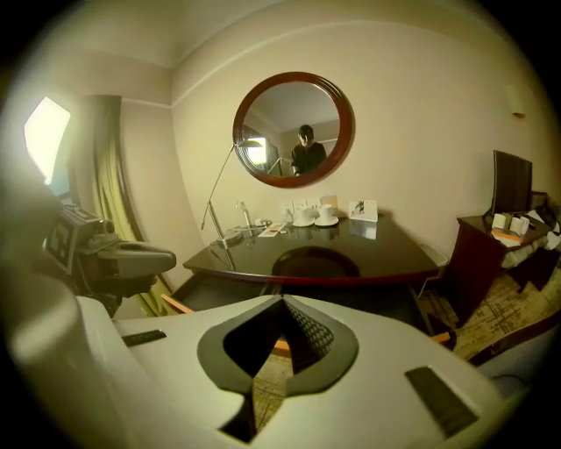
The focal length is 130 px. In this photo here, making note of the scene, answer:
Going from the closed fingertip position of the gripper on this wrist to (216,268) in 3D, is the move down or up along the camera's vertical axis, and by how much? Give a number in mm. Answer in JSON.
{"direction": "down", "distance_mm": 132}

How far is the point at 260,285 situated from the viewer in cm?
52.9

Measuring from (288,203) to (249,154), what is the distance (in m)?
0.451

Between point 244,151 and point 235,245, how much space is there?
67.0 centimetres

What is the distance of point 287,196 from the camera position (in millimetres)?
897

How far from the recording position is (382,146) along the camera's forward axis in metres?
0.577

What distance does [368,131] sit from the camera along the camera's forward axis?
1.889 feet

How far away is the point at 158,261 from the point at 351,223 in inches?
31.39

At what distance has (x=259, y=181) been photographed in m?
0.923

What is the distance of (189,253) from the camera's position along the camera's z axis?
122.1 centimetres

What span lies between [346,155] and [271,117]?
1.789 ft

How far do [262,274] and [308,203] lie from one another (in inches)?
22.79

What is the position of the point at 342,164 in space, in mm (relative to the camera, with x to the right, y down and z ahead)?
(380, -382, 704)

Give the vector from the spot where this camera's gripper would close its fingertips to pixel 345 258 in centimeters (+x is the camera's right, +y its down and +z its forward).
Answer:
(24.7, 5.5, 33.2)

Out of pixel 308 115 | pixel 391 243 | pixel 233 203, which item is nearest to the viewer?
pixel 391 243

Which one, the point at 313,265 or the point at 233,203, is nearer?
the point at 313,265

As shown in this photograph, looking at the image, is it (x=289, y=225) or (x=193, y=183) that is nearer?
(x=289, y=225)

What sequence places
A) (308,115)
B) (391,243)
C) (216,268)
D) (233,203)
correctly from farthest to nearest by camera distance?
(233,203) > (308,115) > (216,268) > (391,243)

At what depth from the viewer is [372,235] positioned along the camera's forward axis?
1.723 feet

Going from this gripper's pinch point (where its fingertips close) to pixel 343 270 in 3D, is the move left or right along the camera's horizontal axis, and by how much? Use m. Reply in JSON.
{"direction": "right", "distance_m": 0.212}

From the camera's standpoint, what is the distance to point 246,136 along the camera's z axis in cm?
82.1

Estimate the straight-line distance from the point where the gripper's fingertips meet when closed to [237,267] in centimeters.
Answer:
47.7

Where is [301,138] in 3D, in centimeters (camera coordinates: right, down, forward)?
(13.8, -55.2, 72.3)

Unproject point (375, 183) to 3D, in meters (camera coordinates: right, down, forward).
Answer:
(0.581, -0.267, 0.670)

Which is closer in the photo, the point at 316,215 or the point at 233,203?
the point at 316,215

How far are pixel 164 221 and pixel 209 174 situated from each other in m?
0.602

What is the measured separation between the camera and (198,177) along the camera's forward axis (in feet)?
3.598
